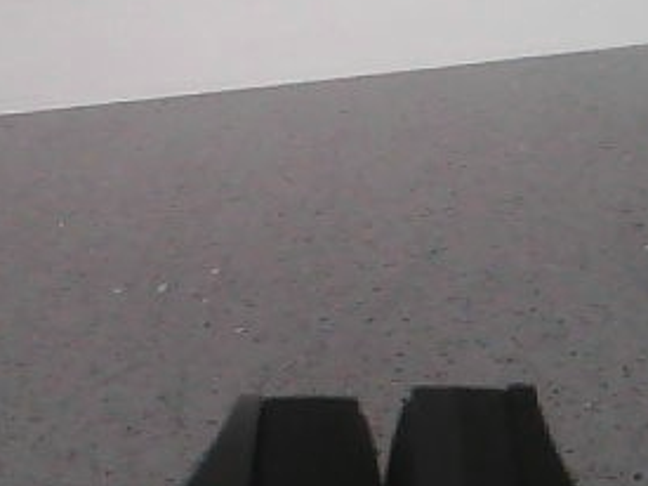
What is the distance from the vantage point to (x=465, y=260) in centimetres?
44.7

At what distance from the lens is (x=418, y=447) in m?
0.10

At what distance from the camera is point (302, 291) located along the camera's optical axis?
1.441 feet

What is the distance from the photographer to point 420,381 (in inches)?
14.54

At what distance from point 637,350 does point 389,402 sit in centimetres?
8.2

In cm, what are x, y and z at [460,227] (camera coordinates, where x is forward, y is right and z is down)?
(47.3, 5.6, -0.6)

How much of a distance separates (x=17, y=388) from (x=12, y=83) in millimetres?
338

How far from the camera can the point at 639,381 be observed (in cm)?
35.6

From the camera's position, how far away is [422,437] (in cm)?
10.1

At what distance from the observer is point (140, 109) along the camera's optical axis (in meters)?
0.68

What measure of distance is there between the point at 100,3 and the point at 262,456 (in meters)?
0.60

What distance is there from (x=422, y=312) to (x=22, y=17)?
1.216 feet

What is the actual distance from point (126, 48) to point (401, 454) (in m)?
0.61

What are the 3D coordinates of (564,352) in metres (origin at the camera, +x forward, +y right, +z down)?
(0.376, 0.078, 0.036)

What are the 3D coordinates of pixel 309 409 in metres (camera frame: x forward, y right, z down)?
(0.110, -0.001, 0.016)

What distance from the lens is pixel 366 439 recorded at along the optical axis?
0.10 m

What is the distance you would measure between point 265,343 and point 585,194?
164 millimetres

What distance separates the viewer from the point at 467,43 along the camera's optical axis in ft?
2.24
